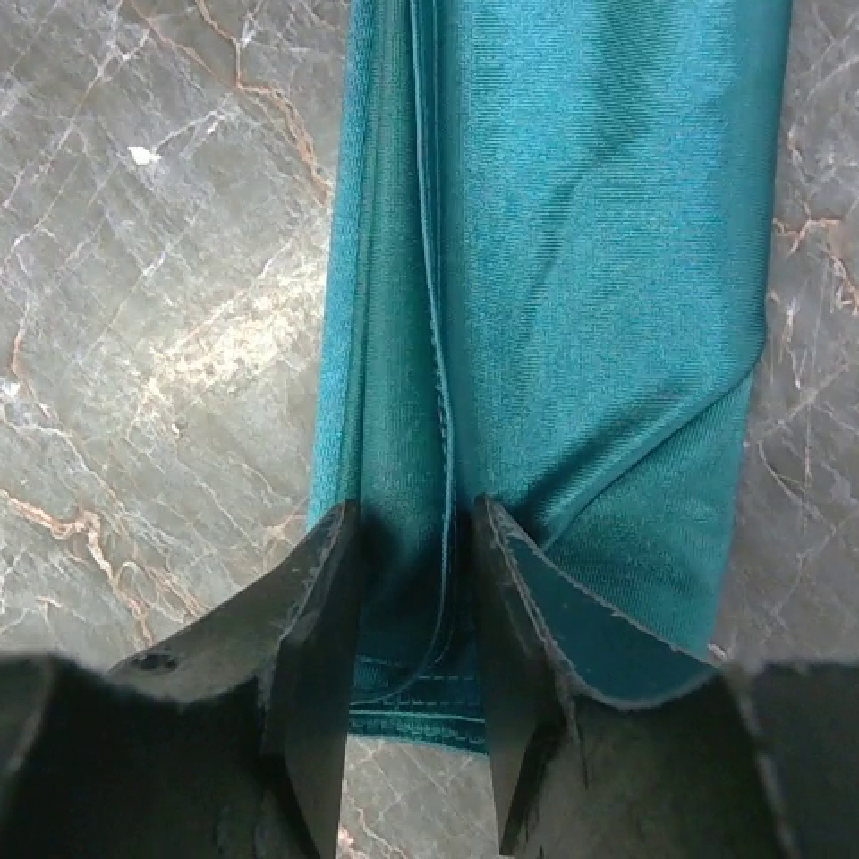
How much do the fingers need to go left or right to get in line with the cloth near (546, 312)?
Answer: right by 0.026 m
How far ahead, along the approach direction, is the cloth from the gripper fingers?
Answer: 0.032 m
